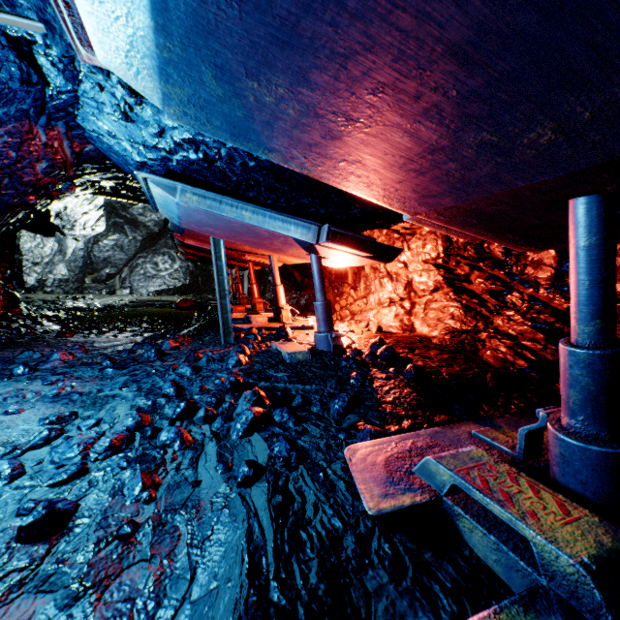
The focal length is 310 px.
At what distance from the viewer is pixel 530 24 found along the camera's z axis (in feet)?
2.33

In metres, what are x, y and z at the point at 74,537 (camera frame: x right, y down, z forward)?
(-1.15, 1.11, 1.51)

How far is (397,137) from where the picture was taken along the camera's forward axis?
4.07 feet

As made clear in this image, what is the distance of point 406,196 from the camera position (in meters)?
1.77

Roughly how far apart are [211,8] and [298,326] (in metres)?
5.70

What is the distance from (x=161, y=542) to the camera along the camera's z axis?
1.49 m

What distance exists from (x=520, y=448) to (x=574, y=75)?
6.35 feet

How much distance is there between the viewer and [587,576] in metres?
1.01

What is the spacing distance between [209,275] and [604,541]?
2022 centimetres

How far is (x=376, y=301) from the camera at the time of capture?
7.07 meters

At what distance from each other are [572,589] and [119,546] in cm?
184

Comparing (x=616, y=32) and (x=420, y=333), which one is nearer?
(x=616, y=32)

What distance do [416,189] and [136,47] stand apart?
1.34 meters

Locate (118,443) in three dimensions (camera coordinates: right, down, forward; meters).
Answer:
(-1.39, 0.97, 2.25)

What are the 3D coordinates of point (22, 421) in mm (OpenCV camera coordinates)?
(-2465, 960, 2660)

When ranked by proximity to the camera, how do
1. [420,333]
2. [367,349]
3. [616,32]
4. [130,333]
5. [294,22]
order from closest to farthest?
[616,32], [294,22], [367,349], [420,333], [130,333]

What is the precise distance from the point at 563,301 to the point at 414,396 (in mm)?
2182

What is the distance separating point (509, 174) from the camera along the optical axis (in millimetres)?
1329

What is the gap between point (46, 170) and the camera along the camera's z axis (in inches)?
169

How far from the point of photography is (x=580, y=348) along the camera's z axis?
1.50 metres

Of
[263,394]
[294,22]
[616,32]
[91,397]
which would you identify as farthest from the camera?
[91,397]

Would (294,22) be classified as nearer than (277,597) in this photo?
Yes
